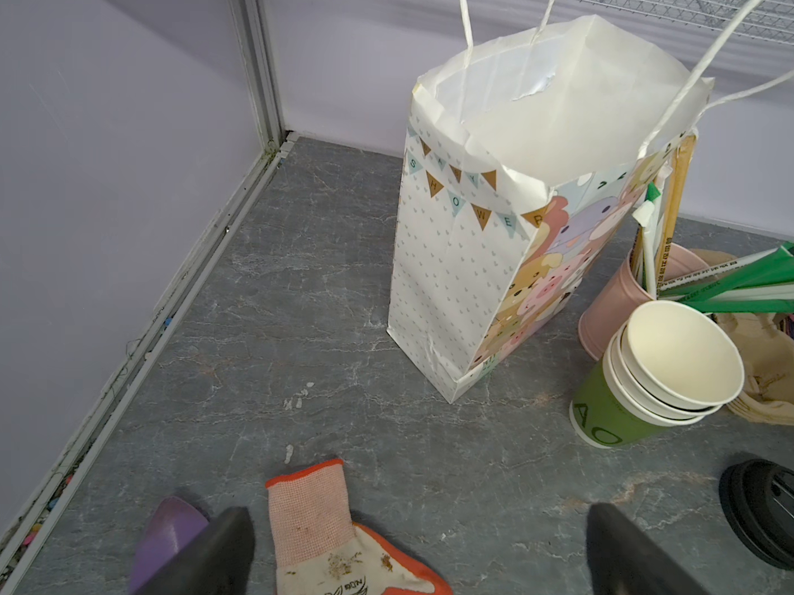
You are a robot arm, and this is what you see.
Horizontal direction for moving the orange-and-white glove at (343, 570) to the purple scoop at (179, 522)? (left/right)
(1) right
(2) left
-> (2)
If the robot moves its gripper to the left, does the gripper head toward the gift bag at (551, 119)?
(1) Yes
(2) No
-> (2)
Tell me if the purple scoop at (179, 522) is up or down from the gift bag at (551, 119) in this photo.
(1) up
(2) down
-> (2)
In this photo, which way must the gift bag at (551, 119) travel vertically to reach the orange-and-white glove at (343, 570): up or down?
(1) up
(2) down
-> (2)
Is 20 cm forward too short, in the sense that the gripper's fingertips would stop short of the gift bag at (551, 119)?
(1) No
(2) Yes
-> (2)
